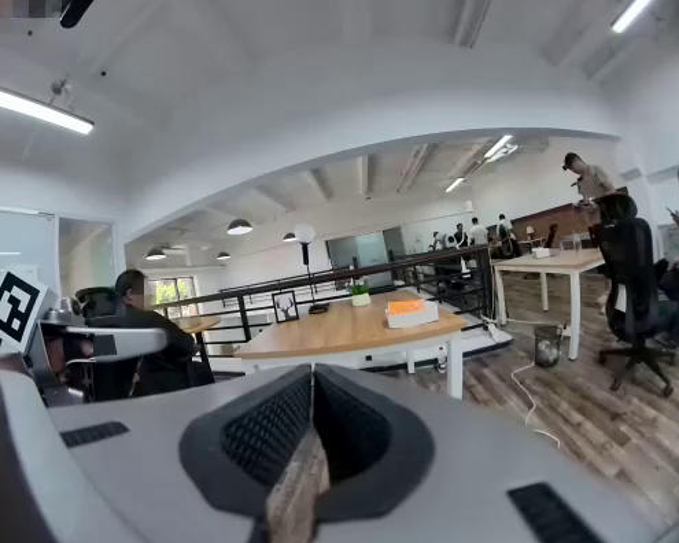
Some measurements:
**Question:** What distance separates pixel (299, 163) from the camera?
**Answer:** Looks like 1.98 m.

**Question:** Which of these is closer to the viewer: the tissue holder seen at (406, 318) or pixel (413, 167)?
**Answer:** I'd say the tissue holder seen at (406, 318).

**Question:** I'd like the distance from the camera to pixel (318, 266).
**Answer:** The camera is 7.33 m from pixel (318, 266).

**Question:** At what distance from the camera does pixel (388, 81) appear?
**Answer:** About 1.82 m.

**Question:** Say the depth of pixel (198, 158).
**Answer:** About 2.09 m from the camera.

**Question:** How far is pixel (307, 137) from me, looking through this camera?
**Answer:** Its depth is about 1.94 m.

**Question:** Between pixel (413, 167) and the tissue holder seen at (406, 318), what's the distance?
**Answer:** Approximately 5.70 m.

